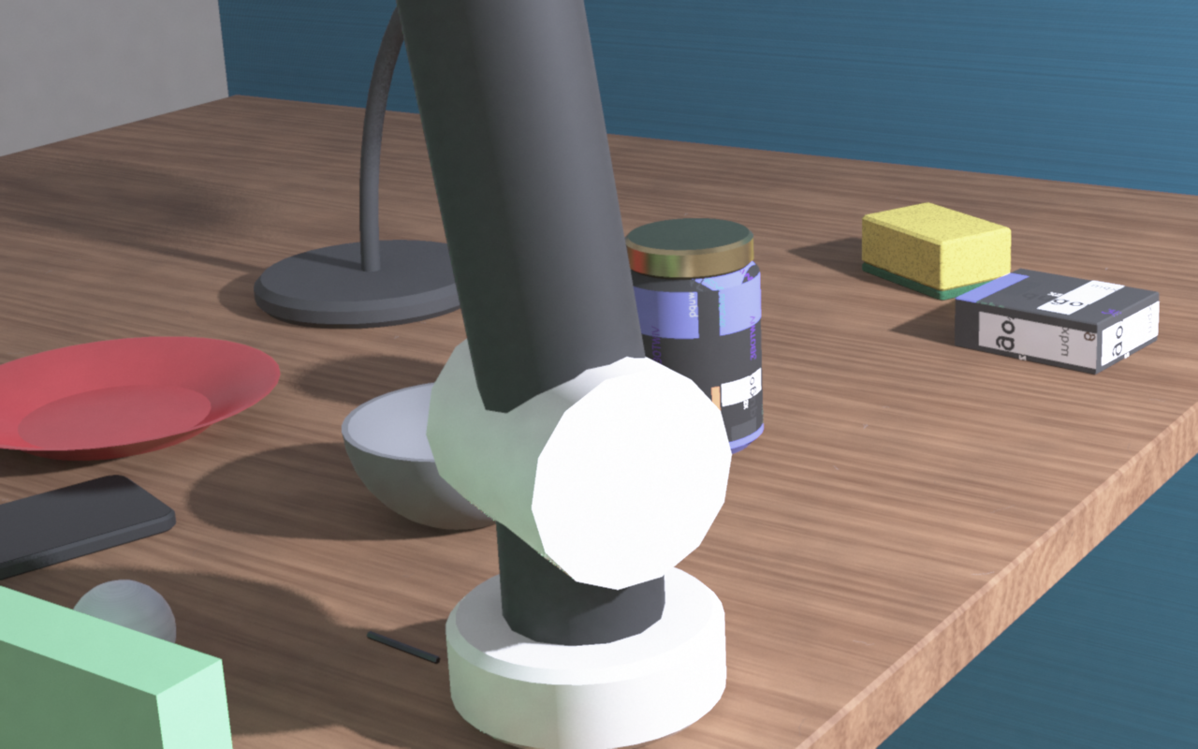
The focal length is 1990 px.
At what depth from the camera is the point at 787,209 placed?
4.804ft

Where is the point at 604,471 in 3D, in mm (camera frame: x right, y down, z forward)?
(2, 34, 702)

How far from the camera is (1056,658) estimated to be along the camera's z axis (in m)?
1.630

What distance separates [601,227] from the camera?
694 millimetres

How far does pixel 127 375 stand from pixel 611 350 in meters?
0.524

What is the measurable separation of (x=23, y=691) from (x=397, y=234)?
3.253 feet

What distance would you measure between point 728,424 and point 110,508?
12.00 inches

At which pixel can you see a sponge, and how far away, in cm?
(934,250), 122.9 cm

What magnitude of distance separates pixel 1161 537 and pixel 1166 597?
5.0 centimetres

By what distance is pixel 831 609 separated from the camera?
2.743 ft

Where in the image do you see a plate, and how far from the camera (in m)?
(126, 394), 1.130 m

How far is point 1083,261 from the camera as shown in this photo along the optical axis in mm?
1300

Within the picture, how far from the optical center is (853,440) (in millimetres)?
1019

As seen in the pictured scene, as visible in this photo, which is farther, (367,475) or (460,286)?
(367,475)

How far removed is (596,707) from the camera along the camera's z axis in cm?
72.3

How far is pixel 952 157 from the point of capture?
5.085 ft

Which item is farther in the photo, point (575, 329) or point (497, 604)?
point (497, 604)

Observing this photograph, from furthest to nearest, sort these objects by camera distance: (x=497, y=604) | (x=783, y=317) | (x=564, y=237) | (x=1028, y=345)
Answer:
(x=783, y=317), (x=1028, y=345), (x=497, y=604), (x=564, y=237)

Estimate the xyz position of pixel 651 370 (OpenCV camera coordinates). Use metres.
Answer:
(0.019, -0.001, 0.701)
